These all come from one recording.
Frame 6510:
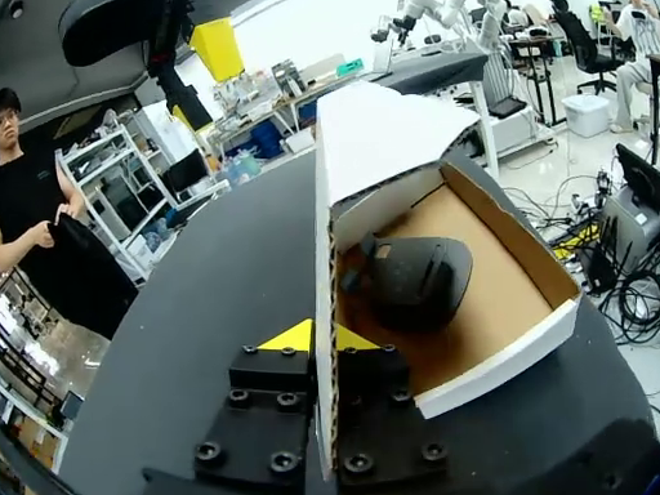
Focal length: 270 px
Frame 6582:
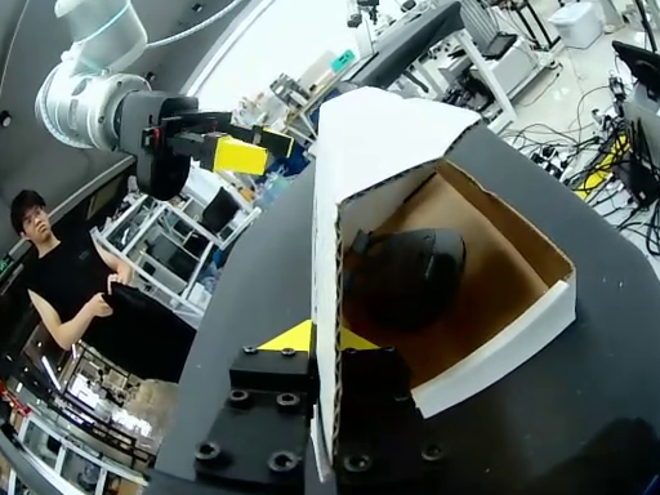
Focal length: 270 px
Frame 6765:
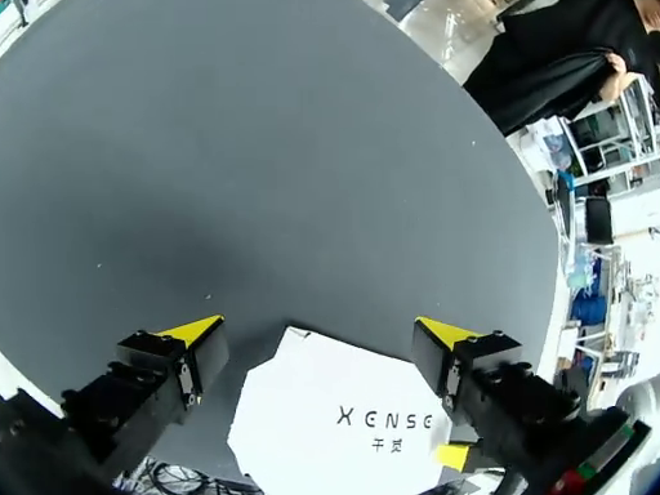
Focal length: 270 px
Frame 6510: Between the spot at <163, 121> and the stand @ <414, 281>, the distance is 14.6 feet.
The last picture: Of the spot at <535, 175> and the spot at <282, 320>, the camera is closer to the spot at <282, 320>.
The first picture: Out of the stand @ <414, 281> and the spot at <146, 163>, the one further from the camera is the spot at <146, 163>.
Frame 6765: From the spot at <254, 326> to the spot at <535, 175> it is 10.9 feet.
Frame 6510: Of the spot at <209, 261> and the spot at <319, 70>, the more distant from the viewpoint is the spot at <319, 70>.
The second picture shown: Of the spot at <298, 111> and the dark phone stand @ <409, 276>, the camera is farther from the spot at <298, 111>.
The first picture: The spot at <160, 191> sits 10.3 feet from the camera.
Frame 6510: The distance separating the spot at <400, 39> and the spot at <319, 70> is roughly 10.9 feet.
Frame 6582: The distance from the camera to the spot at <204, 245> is 11.6 feet.
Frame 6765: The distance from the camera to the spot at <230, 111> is 0.7 feet.
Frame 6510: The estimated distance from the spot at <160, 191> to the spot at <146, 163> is 1.5 feet.
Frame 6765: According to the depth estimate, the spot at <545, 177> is 7.9 feet from the camera.
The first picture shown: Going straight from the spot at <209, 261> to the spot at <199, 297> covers 0.3 feet.
